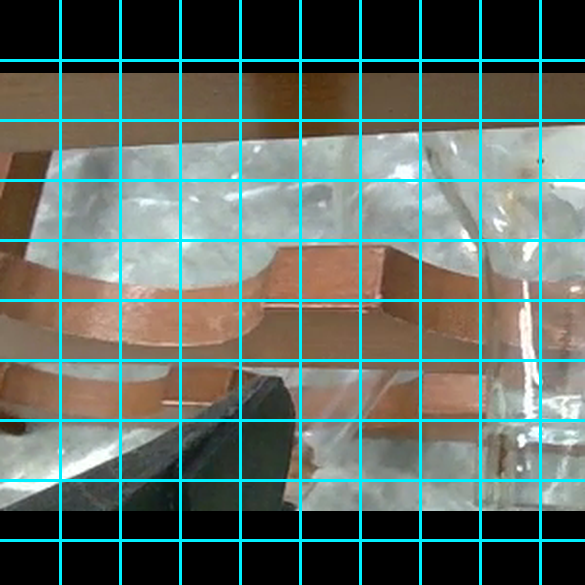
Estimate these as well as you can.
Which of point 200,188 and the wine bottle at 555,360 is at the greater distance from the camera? Point 200,188.
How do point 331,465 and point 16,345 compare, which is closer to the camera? Point 16,345.
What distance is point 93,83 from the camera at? 9.5 cm.
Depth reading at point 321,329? 18.5 cm.
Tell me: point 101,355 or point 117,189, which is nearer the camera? Point 101,355.
